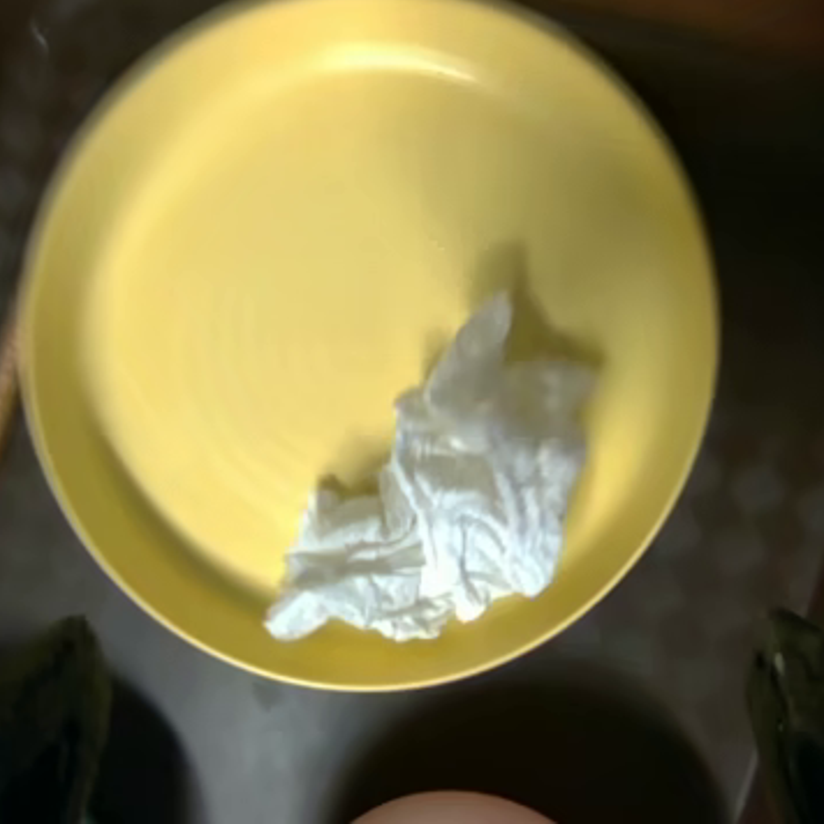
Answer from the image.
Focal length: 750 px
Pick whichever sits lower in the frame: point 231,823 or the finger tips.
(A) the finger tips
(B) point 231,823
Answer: B
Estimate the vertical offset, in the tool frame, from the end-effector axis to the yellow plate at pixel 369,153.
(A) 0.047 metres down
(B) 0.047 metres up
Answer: B
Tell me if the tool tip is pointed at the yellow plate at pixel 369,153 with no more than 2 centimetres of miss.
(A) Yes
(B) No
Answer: B
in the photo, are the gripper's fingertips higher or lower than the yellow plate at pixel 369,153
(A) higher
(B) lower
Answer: B
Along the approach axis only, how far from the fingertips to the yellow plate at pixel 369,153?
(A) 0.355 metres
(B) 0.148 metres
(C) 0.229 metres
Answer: B
